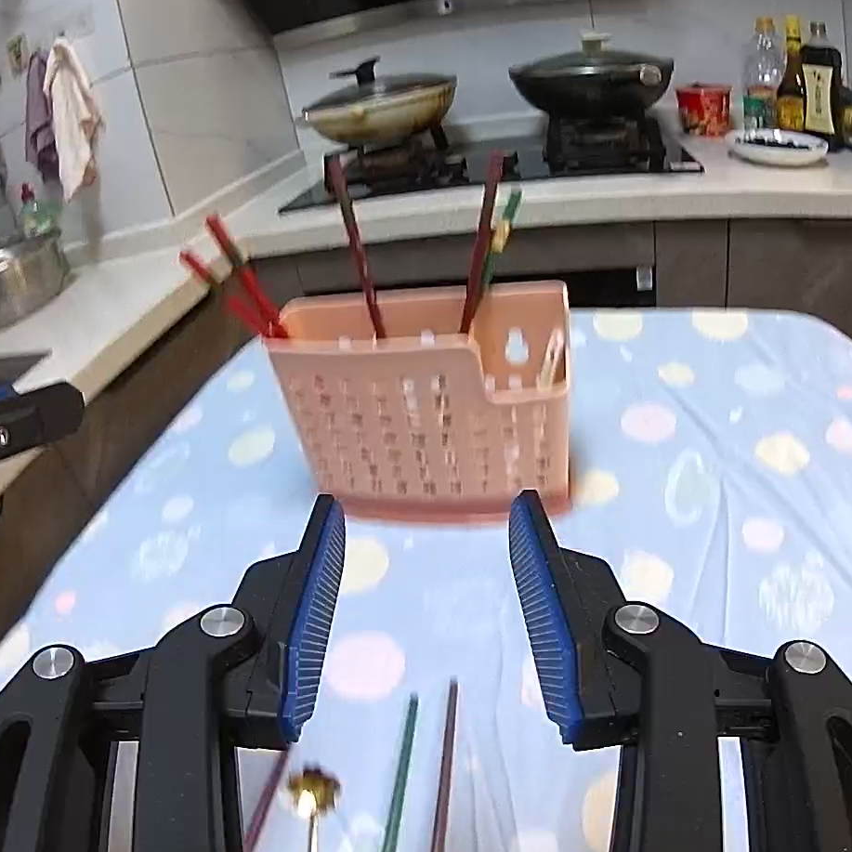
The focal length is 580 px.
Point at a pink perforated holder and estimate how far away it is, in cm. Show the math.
Pixel: (429, 422)
Edges: (291, 413), (568, 397)
Span in pixels = √((568 − 291)² + (413 − 397)²) = 277 px
Physical span ≈ 17.8 cm
Depth = focal length × physical span / span in pixels = 580 × 17.8 / 277 = 37.3 cm
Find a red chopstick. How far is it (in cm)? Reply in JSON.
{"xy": [336, 166], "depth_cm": 36.7}
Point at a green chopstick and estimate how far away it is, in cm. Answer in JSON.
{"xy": [403, 762], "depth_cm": 24.8}
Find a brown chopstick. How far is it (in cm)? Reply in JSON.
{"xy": [450, 728], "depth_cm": 26.2}
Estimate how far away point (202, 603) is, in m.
0.36
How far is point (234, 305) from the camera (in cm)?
33.4
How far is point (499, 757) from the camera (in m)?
0.24
